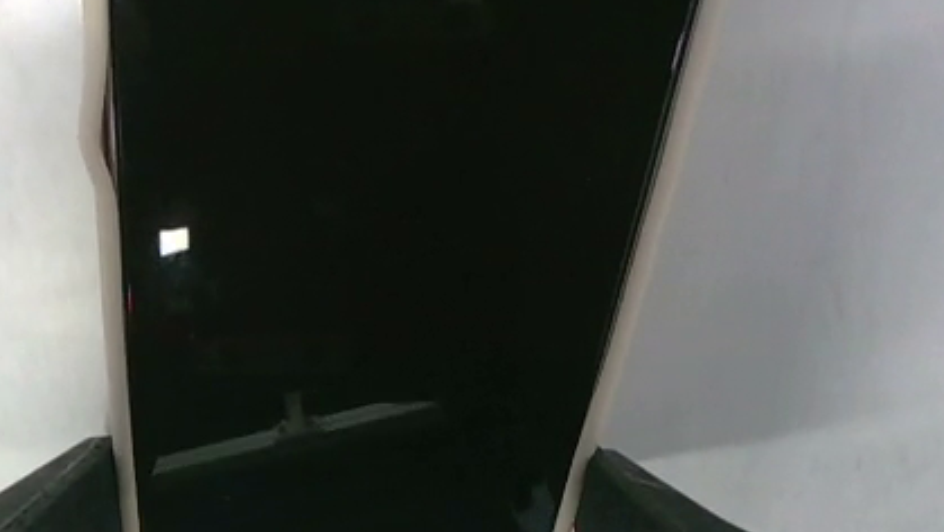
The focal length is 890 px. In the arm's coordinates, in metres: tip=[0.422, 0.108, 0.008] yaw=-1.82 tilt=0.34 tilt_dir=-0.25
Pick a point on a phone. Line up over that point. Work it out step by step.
Phone: pixel (390, 91)
Spot straight below the gripper: (352, 464)
Gap right in the image ~ 0.004 m
Gap up in the image ~ 0.064 m
Image right, in the arm's axes = (cos(yaw), sin(yaw)) = (cos(-1.82), sin(-1.82)) = (-0.247, -0.969)
Image up, in the arm's axes = (-sin(yaw), cos(yaw)) = (0.969, -0.247)
Move = gap right * image right + gap up * image up = 0.004 * (-0.247, -0.969) + 0.064 * (0.969, -0.247) = (0.061, -0.020) m
Goal = tip + move = (0.422, 0.108) + (0.061, -0.020) = (0.483, 0.088) m
Length of the move = sqrt(0.061**2 + (-0.020)**2) = 0.064 m
Lined up already (within 0.02 m)? 0.064 >= 0.02, so no
